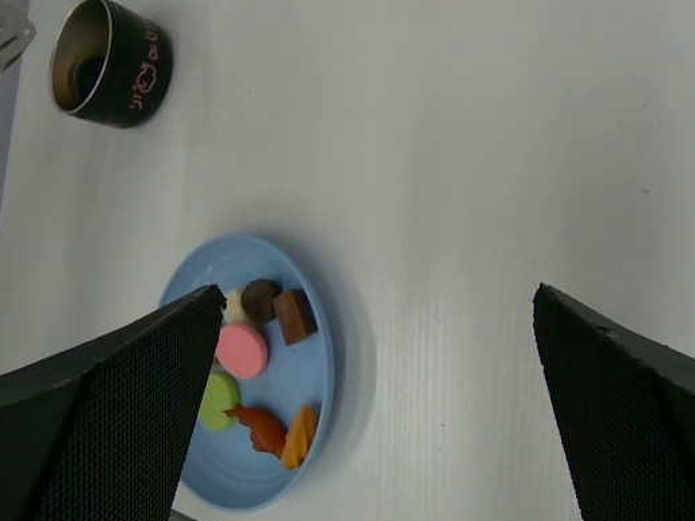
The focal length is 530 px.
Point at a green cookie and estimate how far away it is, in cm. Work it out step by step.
Location: (222, 393)
Opposite edges: (214, 431), (225, 374)
Span in pixels = √((225 − 214)² + (431 − 374)²) = 58 px
Real span ≈ 4.5 cm
Depth = focal length × real span / span in pixels = 530 × 4.5 / 58 = 41.1 cm
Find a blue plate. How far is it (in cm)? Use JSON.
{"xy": [234, 477], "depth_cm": 39.0}
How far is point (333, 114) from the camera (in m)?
0.40
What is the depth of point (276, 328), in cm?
39.3
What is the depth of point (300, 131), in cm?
41.5
